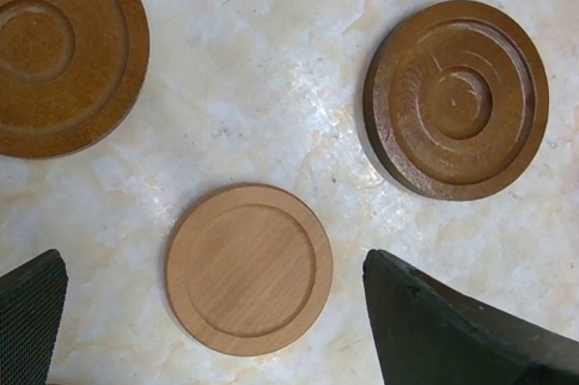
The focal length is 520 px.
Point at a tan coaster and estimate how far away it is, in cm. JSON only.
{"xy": [249, 256], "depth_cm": 26.7}
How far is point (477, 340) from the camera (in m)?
0.085
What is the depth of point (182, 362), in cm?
26.9
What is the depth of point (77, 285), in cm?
25.8
